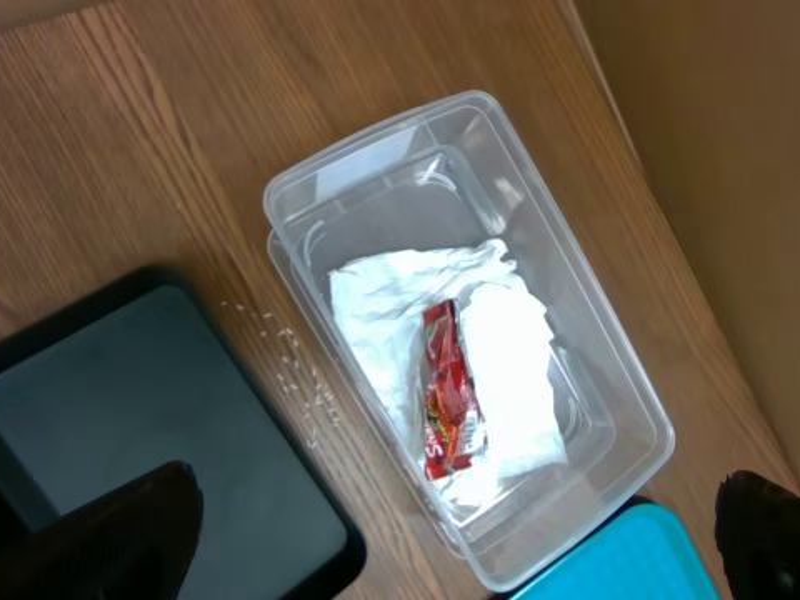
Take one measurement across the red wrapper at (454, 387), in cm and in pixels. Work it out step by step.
Physical size ~ 13.0 cm
Edge pixels: (452, 302), (456, 470)
Size in pixels = sqrt((456 - 452)**2 + (470 - 302)**2) = 168 px
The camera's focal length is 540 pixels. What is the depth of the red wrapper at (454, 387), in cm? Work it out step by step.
Depth = focal length * physical size / size in pixels = 540 * 13.0 / 168 = 41.8 cm
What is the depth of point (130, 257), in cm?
39.9
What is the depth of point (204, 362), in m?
0.404
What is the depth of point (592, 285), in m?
0.406
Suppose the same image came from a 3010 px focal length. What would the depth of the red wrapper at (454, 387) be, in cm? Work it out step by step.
Depth = focal length * physical size / size in pixels = 3010 * 13.0 / 168 = 232.9 cm
